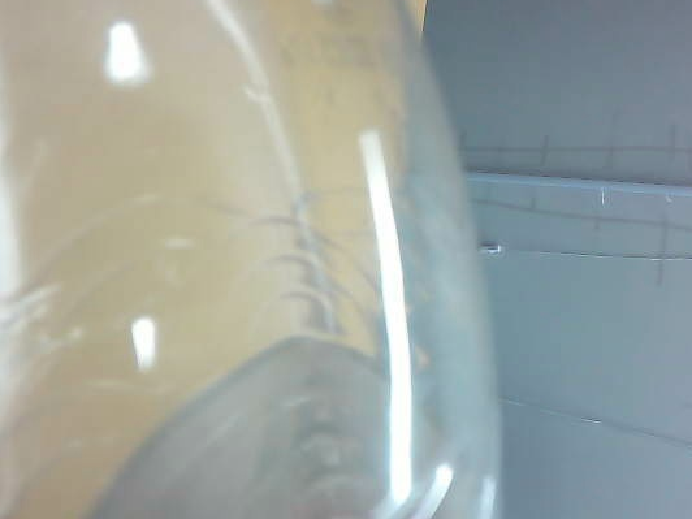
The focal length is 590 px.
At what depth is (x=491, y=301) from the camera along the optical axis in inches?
64.62

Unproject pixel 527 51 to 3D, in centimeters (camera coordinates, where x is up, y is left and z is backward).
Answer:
(56.6, -49.3, -163.1)

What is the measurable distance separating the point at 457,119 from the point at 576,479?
1029 mm

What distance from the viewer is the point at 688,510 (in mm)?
1479

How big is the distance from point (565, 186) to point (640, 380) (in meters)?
0.536

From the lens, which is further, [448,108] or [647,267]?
[448,108]

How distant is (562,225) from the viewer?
1596 millimetres

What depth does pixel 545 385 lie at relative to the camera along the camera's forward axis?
159.3 centimetres

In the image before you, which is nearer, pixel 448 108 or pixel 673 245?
pixel 673 245

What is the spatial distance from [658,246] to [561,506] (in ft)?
2.376

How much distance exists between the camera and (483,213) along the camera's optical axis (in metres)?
1.659

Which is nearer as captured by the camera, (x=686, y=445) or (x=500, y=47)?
(x=686, y=445)

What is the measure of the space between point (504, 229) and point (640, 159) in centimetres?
37.8

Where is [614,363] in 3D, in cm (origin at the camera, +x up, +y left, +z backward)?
(-27.0, -69.6, -154.6)

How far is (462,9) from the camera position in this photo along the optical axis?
1.692 meters

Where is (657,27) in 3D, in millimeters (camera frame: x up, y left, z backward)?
(587, -790, -1526)

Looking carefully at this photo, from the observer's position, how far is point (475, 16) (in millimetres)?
1680

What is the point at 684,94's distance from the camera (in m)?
1.506

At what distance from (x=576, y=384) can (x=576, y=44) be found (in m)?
0.898

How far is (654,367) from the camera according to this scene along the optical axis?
151.5cm

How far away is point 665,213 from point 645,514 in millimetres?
765
